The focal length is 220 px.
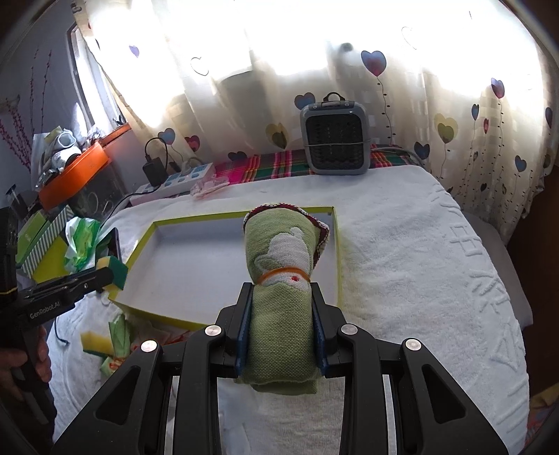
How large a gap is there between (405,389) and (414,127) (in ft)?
1.627

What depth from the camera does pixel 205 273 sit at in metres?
0.250

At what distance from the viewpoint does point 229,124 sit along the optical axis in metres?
0.436

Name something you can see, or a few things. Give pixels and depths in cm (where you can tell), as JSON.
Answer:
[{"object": "small grey heater", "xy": [334, 137], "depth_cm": 32.0}, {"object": "rubber band", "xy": [283, 270]}]

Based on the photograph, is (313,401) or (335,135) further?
(335,135)

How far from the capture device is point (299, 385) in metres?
0.078

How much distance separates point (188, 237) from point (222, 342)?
0.260 metres

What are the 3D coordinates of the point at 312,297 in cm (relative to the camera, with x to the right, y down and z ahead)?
(1.7, 3.0, 10.1)

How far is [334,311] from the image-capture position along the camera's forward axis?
90 mm

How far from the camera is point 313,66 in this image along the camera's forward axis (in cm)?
32.9

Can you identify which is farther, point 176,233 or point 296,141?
point 296,141

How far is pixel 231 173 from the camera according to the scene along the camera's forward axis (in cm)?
47.9

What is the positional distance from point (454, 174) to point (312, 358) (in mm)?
635

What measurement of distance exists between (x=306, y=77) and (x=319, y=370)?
1.525ft

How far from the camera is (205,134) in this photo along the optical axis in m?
0.459

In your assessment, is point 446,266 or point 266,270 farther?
point 446,266

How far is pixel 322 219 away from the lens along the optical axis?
0.254 m

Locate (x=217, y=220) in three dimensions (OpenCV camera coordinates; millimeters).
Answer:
(-82, -20, 283)
